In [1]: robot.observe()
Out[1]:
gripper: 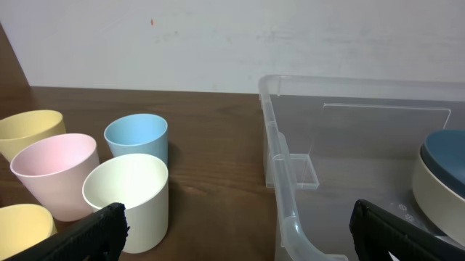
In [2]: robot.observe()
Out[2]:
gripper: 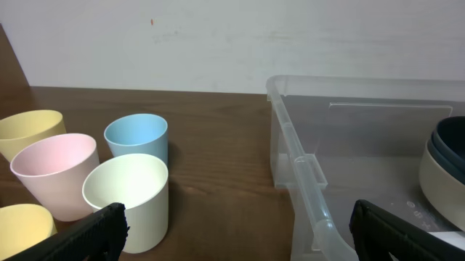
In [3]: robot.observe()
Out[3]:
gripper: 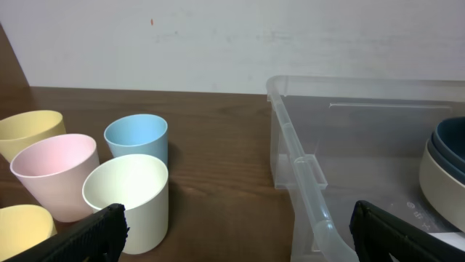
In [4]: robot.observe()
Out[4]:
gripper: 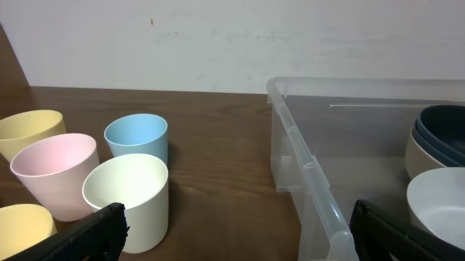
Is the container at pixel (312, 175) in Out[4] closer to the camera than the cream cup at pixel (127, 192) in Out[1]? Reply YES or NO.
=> YES
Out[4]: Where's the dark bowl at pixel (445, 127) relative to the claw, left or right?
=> Right
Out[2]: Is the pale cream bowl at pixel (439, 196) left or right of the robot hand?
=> Right
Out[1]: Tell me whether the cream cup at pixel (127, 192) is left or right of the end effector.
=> Left
